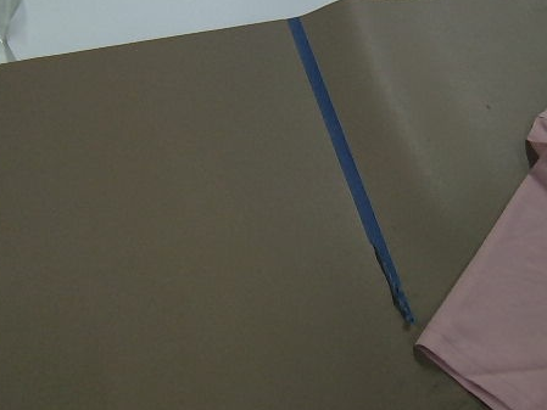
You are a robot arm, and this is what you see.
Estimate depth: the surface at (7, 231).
36.5 cm.
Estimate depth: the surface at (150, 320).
34.2 cm.
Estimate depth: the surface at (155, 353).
33.3 cm.
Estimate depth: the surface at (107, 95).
41.2 cm.
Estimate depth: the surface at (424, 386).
32.7 cm.
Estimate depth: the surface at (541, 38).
45.3 cm.
